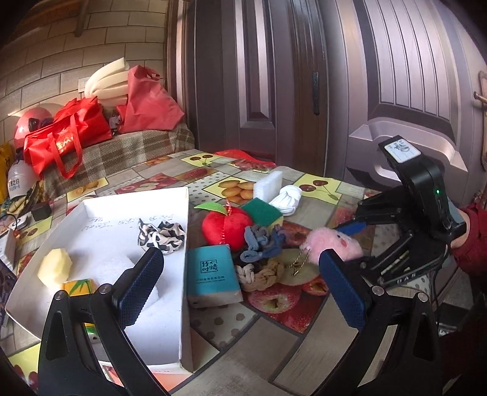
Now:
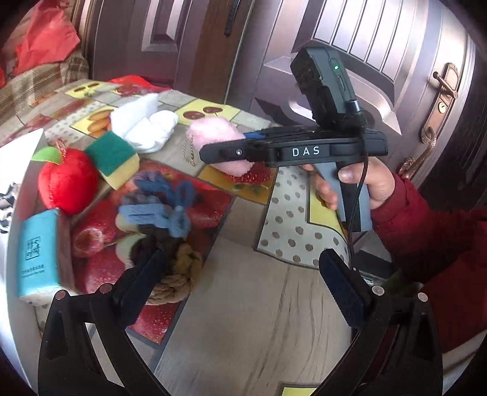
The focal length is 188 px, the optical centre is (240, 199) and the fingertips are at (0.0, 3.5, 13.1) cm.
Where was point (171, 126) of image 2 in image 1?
[299, 198]
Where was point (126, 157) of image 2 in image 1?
[276, 217]
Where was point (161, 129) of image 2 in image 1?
[294, 199]
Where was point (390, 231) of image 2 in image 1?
[467, 262]
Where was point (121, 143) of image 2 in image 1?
[270, 207]
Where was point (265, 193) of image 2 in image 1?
[368, 242]
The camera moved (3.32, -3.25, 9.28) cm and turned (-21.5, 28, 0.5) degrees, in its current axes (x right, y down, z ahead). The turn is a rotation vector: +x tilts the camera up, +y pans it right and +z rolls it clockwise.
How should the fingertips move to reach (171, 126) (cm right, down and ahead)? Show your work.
Match in image 1: (299, 198)
Lens distortion: too large to triangulate
Depth ≈ 21.9 cm
Right of the camera ≈ -9.0 cm
Down from the camera ≈ -9.4 cm
From the fingertips = (right, down, depth) - fingertips = (-9.0, -9.4, 21.9) - (0.0, 3.5, 13.1) = (-9.0, -12.9, 8.8) cm
Between the fingers? no
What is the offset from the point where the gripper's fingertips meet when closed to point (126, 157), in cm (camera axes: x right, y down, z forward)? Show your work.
Match in image 1: (276, 217)
Lens distortion: too large to triangulate
Depth ≈ 15.5 cm
Right of the camera ≈ -11.1 cm
Down from the camera ≈ -4.1 cm
From the fingertips = (right, down, depth) - fingertips = (-11.1, -4.1, 15.5) - (0.0, 3.5, 13.1) = (-11.1, -7.6, 2.4) cm
Between the fingers? no
